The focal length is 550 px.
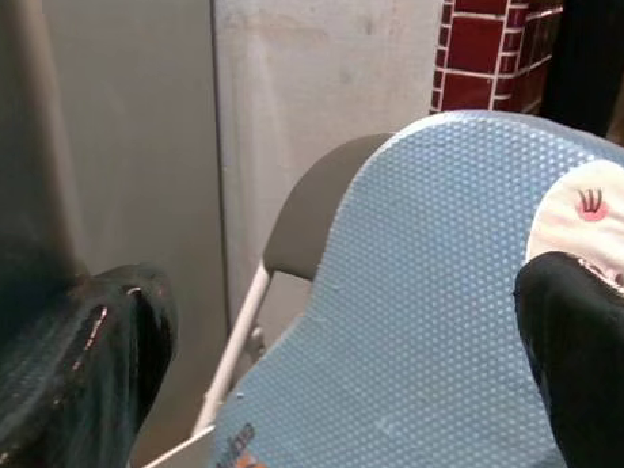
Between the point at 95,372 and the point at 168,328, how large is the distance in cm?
2.3

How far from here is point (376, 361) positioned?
431 mm

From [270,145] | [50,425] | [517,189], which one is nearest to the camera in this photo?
[50,425]

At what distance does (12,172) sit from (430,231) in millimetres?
382

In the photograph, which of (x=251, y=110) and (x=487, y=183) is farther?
(x=251, y=110)

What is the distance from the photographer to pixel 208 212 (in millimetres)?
1027

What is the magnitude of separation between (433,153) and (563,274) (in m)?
0.37

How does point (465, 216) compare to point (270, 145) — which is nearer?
point (465, 216)

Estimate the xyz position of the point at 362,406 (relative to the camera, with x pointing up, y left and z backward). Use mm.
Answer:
(-133, -39, -425)

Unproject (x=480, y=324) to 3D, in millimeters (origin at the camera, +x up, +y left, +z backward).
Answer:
(-64, -119, -390)

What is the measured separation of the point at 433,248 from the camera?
1.398 feet

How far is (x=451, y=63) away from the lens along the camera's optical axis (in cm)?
58.0

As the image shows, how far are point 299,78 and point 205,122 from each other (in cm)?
22.4

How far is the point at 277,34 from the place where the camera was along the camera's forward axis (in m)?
0.84

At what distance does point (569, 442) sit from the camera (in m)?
0.09

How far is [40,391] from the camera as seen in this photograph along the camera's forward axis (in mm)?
65

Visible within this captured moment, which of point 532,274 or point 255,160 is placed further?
point 255,160

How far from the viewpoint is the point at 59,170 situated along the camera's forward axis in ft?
0.25

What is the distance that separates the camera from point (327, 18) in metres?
0.78

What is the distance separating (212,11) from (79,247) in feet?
3.02

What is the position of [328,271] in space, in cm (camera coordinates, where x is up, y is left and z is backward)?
(-3.3, -1.4, -48.2)

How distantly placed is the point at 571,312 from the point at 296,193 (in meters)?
0.57

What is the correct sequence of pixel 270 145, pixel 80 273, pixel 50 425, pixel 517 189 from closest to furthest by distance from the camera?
pixel 50 425 → pixel 80 273 → pixel 517 189 → pixel 270 145
